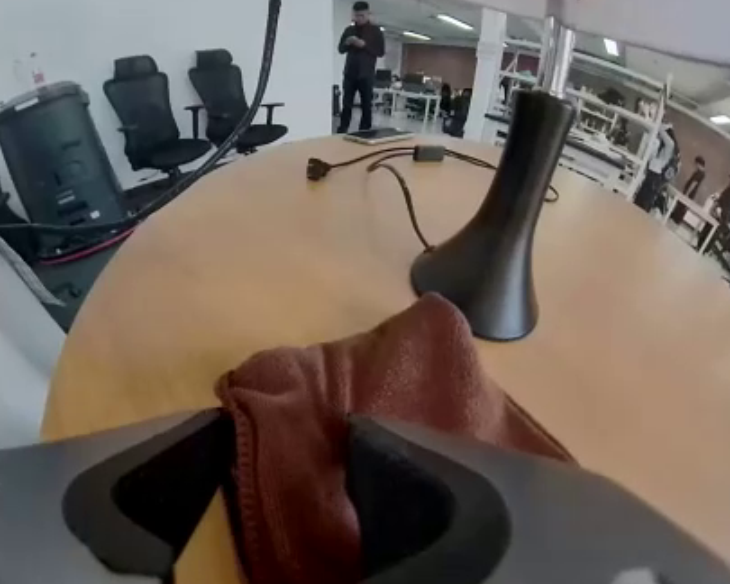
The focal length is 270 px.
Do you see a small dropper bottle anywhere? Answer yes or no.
No
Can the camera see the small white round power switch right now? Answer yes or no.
No
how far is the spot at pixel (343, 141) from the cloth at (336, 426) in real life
Roughly 54.0 cm
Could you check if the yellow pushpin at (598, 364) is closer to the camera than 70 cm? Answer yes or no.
Not visible
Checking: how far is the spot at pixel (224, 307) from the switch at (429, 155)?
Roughly 42.2 cm
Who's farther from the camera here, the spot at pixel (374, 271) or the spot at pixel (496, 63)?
The spot at pixel (496, 63)
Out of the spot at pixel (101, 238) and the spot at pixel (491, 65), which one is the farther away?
The spot at pixel (491, 65)
